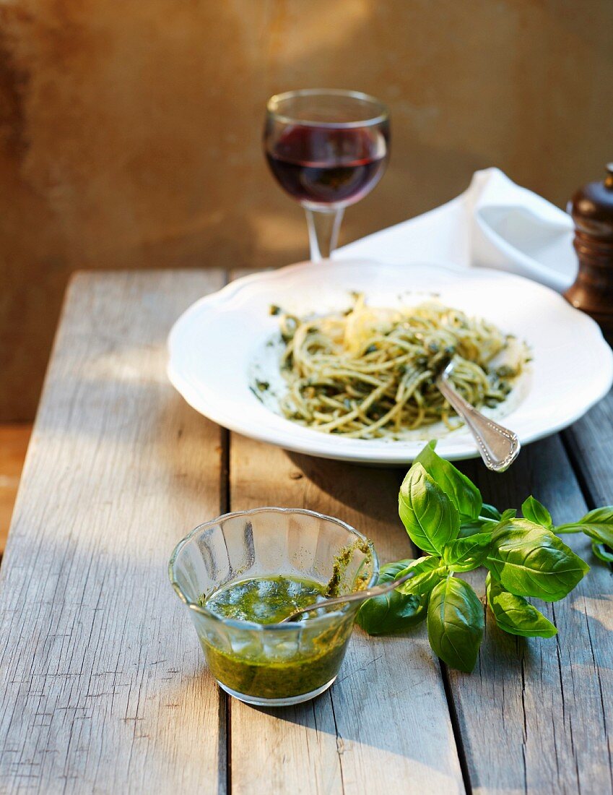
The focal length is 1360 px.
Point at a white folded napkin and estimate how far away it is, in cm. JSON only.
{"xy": [484, 233], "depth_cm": 102.0}
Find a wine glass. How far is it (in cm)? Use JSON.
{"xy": [325, 153], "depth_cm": 95.4}
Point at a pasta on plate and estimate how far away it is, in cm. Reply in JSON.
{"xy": [390, 368], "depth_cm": 85.9}
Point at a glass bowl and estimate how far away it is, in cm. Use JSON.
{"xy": [268, 556], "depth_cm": 67.0}
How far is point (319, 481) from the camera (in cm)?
78.0
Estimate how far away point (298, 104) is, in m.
1.06
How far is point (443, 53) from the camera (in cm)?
138.3
